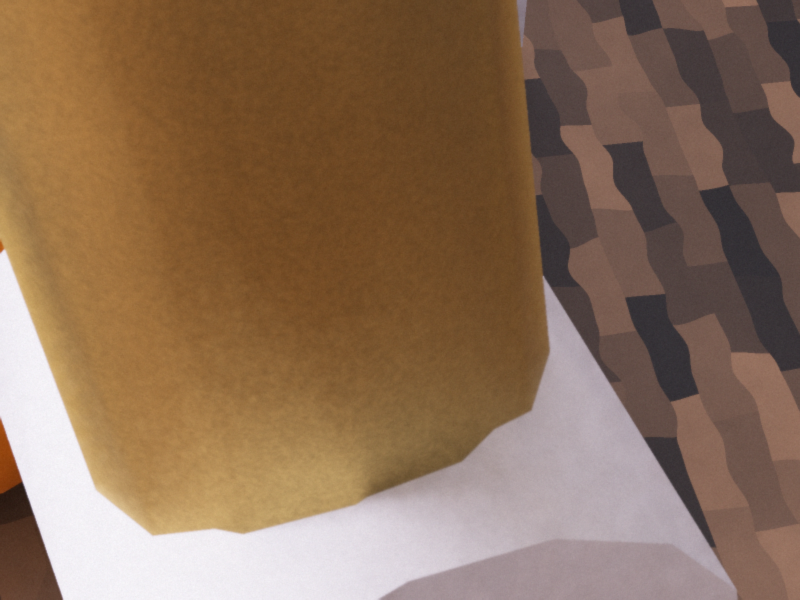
[request] How far from the spot at (791,159) is the spot at (64,578)? Answer in centimetres.
[reply] 33.6 cm or so.
[request] In terms of distance from the camera, does the spot at (74,67) exceed the spot at (554,575)? (Y/N)
[reply] N
[request] Along the viewing direction, how far away is the spot at (215,426)? Answer in centimetres.
[reply] Somewhere near 24.6 cm.
[request] Between the spot at (554,575) and the spot at (74,67), how far is it? Answer in centimetres.
[reply] Roughly 9.4 cm in a straight line.
